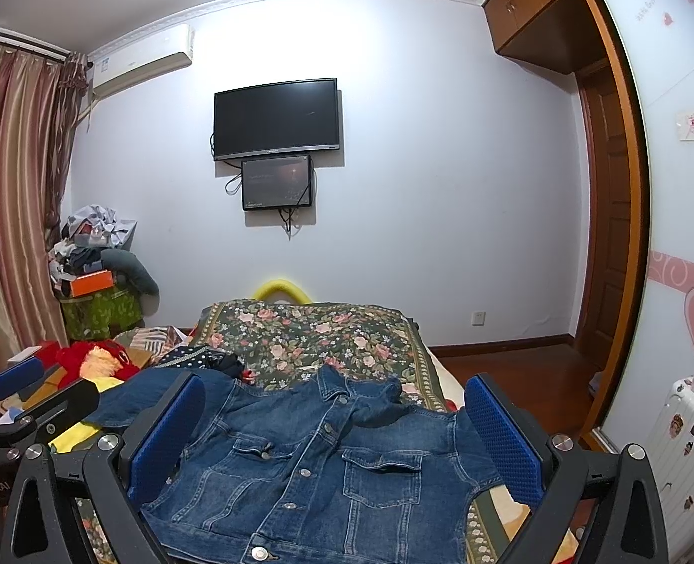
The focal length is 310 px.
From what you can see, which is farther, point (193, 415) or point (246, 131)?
point (246, 131)

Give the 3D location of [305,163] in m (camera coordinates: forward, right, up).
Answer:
(1.571, -0.222, 0.642)

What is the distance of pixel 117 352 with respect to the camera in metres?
0.75

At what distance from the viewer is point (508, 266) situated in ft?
5.90

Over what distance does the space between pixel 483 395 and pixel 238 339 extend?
0.88 meters

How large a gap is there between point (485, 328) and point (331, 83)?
1796mm

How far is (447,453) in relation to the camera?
0.45 metres

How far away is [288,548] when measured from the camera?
0.21m

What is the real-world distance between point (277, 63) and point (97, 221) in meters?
1.51

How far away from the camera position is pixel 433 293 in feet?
6.02

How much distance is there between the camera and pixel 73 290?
1.21 metres

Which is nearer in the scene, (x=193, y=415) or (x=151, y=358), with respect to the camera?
(x=193, y=415)

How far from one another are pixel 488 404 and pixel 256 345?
0.87 m

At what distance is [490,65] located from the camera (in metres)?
1.48

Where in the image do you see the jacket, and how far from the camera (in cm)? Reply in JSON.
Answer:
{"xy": [332, 480], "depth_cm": 38.6}

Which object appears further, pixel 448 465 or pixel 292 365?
pixel 292 365

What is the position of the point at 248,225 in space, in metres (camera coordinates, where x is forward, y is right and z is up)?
(1.722, -0.574, 0.334)

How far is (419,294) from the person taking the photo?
183.5 cm
